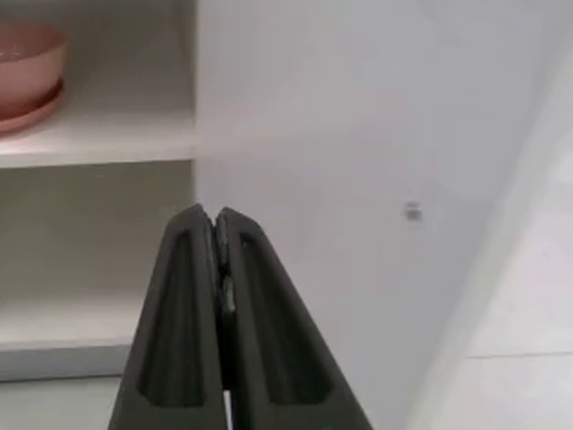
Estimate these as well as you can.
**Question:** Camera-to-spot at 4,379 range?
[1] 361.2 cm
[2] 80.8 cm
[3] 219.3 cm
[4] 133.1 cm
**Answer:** 2

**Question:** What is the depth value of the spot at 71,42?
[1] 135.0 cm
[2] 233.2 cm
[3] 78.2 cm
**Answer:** 3

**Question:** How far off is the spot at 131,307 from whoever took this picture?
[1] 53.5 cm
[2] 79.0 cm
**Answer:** 2

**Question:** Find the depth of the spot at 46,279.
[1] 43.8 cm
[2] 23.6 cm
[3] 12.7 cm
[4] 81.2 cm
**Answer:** 4

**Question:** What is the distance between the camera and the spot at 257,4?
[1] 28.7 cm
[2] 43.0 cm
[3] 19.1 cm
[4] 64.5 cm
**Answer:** 2

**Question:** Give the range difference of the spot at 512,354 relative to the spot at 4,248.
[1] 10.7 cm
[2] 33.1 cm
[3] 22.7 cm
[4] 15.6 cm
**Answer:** 4

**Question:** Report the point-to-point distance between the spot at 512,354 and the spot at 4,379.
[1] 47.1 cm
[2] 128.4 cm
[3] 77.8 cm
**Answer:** 3

